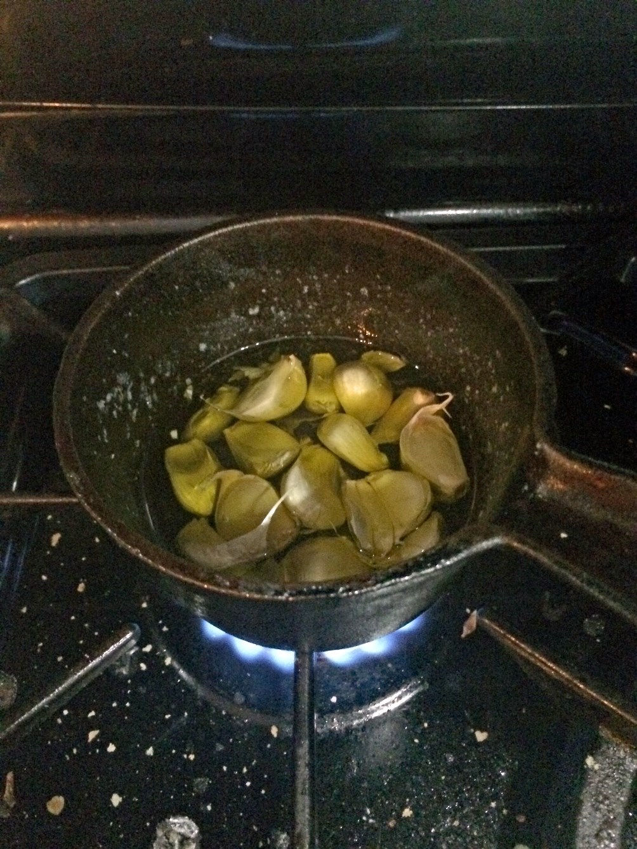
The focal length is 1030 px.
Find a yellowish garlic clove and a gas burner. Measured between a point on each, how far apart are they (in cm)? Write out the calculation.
Yellowish garlic clove: pixel (434, 455), depth ≈ 33.9 cm
Gas burner: pixel (273, 668), depth ≈ 31.3 cm
Offset in the image plane ≈ 8.2 cm
Depth offset = 33.9 − 31.3 = 2.6 cm
Straight-line distance = √(offset in the image plane² + depth offset²) = √(8.2² + 2.6²) = 8.6 cm
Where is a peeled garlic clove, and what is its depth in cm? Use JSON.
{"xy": [225, 549], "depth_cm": 31.5}
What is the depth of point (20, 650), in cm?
31.6
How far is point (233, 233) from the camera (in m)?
0.341
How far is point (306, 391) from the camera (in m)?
0.368
